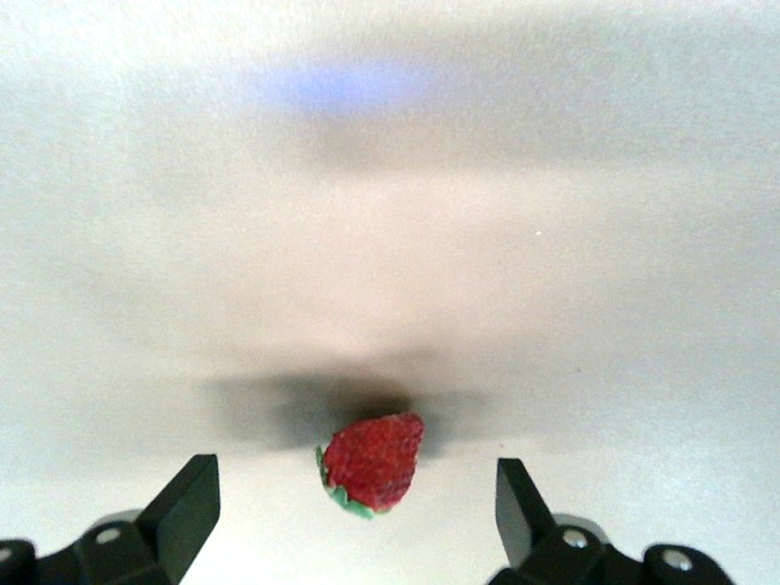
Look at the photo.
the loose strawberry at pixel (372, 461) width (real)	3.2 cm
